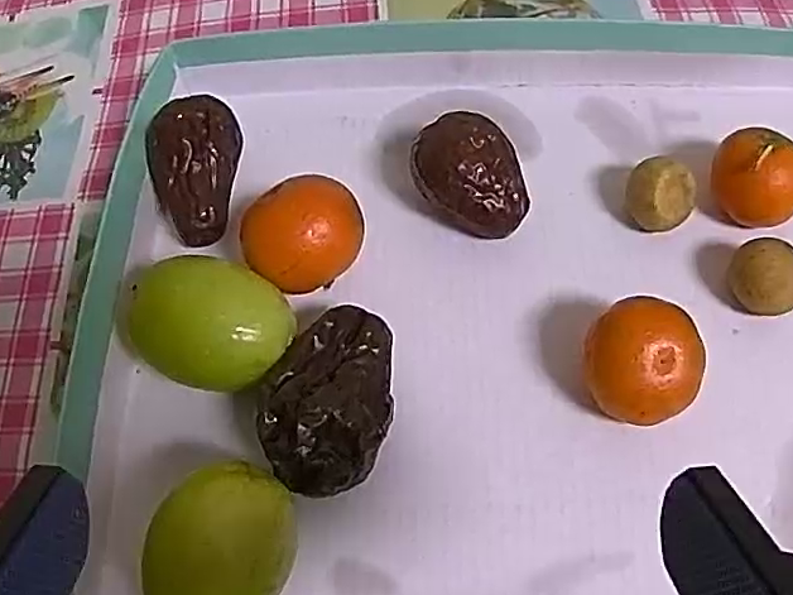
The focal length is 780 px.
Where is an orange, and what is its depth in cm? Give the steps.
Pixel: (642, 350)
Edges: (634, 424), (652, 298)
Size in pixels = √((652 − 634)² + (424 − 298)²) = 127 px
True size ≈ 3.7 cm
Depth = focal length × true size / size in pixels = 780 × 3.7 / 127 = 22.7 cm
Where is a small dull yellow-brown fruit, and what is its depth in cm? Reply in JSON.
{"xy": [768, 276], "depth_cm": 22.6}
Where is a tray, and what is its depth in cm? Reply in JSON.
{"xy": [495, 561], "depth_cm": 20.6}
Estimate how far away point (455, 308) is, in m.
0.251
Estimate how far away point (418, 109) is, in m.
0.303
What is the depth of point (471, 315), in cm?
25.0
